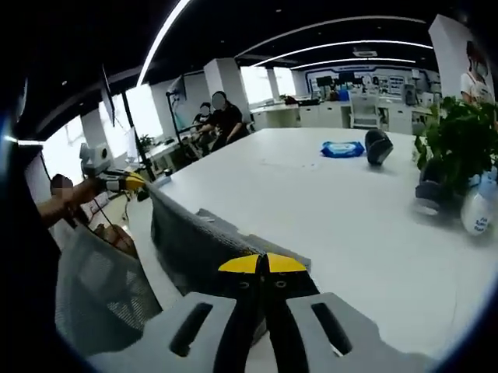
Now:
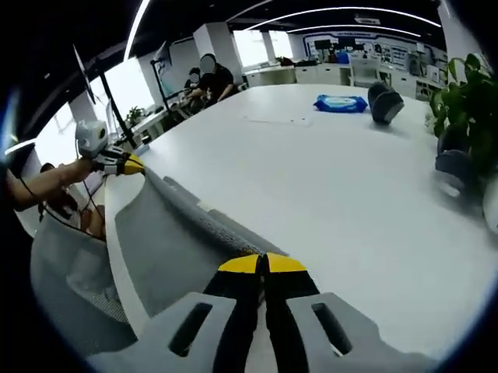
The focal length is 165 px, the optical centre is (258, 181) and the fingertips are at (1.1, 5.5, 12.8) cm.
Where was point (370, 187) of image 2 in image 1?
[364, 216]
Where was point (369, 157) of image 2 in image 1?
[364, 194]
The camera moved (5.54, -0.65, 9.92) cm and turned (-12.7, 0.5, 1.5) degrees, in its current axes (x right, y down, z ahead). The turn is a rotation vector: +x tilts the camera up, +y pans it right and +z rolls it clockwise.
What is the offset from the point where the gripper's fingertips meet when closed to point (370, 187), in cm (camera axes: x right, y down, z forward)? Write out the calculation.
Same point in image 1: (364, 216)
Lens distortion: too large to triangulate
Estimated depth ≈ 21.1 cm
Right of the camera ≈ 17.4 cm
Down from the camera ≈ 1.0 cm
From the fingertips = (right, down, depth) - fingertips = (17.4, 1.0, 21.1) - (1.1, 5.5, 12.8) = (16.3, -4.5, 8.3) cm
Between the fingers? no
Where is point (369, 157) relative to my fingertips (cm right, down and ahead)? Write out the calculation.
Same point in image 1: (364, 194)
Lens distortion: too large to triangulate
Estimated depth ≈ 26.1 cm
Right of the camera ≈ 21.5 cm
Down from the camera ≈ -4.6 cm
From the fingertips = (right, down, depth) - fingertips = (21.5, -4.6, 26.1) - (1.1, 5.5, 12.8) = (20.4, -10.1, 13.3) cm
Between the fingers? no
